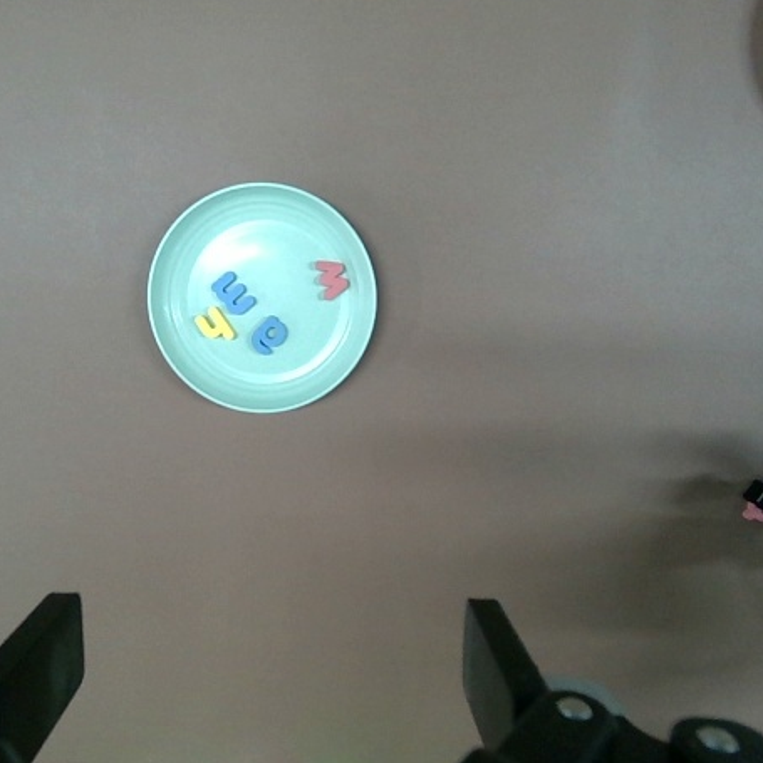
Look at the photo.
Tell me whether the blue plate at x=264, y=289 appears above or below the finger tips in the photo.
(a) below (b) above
(b)
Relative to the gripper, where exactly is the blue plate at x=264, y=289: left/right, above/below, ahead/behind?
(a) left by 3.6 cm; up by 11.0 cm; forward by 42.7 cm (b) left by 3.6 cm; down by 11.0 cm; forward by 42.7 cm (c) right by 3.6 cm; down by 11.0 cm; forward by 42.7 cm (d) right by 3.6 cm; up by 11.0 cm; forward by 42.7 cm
(a)
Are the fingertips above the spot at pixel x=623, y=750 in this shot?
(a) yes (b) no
(a)
